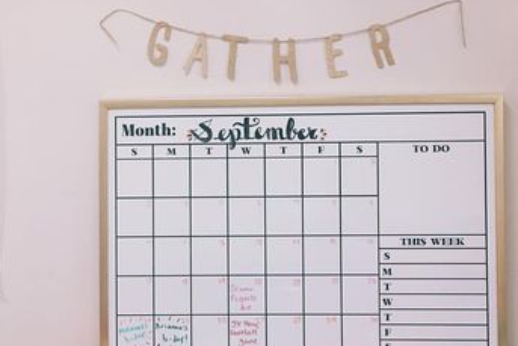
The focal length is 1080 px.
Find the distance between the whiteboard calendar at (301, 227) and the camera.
7.9 ft
